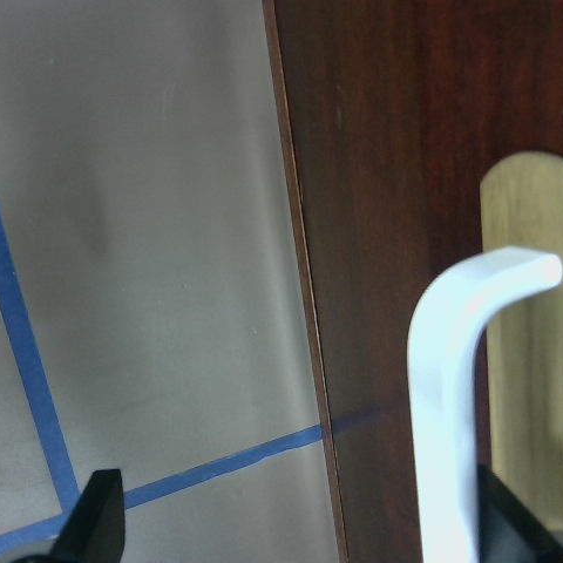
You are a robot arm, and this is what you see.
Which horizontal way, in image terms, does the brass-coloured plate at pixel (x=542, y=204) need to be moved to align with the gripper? left
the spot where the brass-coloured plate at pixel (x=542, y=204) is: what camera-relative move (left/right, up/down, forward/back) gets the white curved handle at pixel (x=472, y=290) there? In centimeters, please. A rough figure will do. 2 right, 2 up and 1 forward
